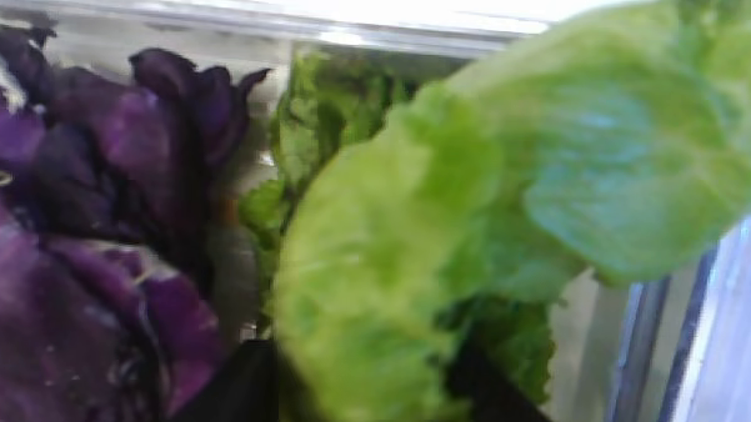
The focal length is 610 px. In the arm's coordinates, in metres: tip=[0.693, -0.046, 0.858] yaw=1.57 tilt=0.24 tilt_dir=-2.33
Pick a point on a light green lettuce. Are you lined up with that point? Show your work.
Light green lettuce: pixel (384, 340)
Going straight down, the gripper lands at: (361, 389)
Gap right in the picture ≈ 0.008 m
Gap up in the picture ≈ 0.023 m
Picture right, in the arm's axes = (cos(yaw), sin(yaw)) = (cos(1.57), sin(1.57)) = (0.001, 1.000)
Picture up, in the arm's axes = (-sin(yaw), cos(yaw)) = (-1.000, 0.001)
Move = gap right × picture right + gap up × picture up = 0.008 × (0.001, 1.000) + 0.023 × (-1.000, 0.001) = (-0.023, 0.008) m
Target = tip + move = (0.693, -0.046) + (-0.023, 0.008) = (0.670, -0.038) m
Length of the move = √((-0.023)² + 0.008²) = 0.024 m
Lined up (within 0.02 m)? 0.024 ≥ 0.02, so no
